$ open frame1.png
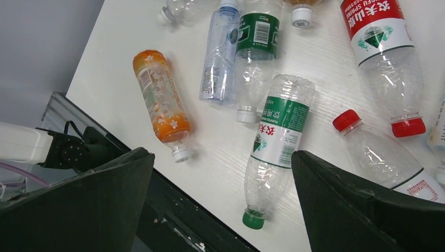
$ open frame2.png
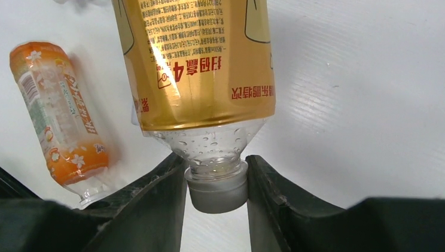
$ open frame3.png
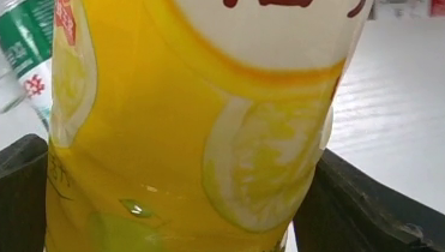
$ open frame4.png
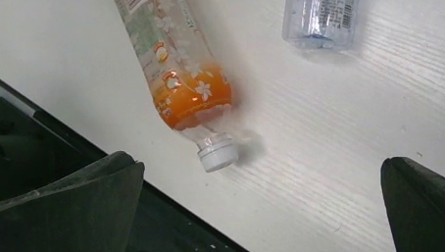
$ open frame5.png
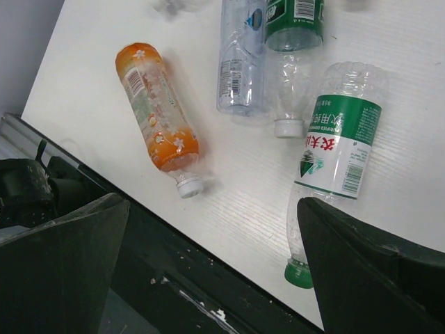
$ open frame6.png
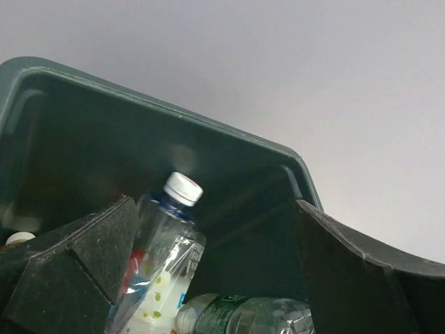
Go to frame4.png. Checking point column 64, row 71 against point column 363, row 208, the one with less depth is point column 363, row 208.
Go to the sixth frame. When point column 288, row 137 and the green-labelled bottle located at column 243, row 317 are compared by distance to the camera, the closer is the green-labelled bottle located at column 243, row 317.
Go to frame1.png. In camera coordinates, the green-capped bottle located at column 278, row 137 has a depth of 331 mm.
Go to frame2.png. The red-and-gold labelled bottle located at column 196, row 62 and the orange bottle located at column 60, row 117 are 266 mm apart.
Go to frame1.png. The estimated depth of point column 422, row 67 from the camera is 314 mm.
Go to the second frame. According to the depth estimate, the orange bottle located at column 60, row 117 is 293 mm from the camera.
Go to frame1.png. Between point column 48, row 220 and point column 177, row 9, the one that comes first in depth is point column 48, row 220.
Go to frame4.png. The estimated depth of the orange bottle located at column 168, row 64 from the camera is 339 mm.
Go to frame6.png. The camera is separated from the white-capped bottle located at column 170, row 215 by 327 mm.
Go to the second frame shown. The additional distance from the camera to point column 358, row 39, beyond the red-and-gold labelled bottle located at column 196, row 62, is 160 mm.
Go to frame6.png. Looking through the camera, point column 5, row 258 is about 75 mm away.
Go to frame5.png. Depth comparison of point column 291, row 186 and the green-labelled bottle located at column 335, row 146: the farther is point column 291, row 186.
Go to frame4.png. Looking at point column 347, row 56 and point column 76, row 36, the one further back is point column 76, row 36.
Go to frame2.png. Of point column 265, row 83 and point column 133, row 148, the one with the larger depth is point column 133, row 148.
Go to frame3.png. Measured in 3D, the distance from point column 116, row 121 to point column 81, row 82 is 10 mm.
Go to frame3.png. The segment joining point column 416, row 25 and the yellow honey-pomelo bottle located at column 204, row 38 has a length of 252 mm.
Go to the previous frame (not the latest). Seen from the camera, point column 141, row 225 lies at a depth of 440 mm.
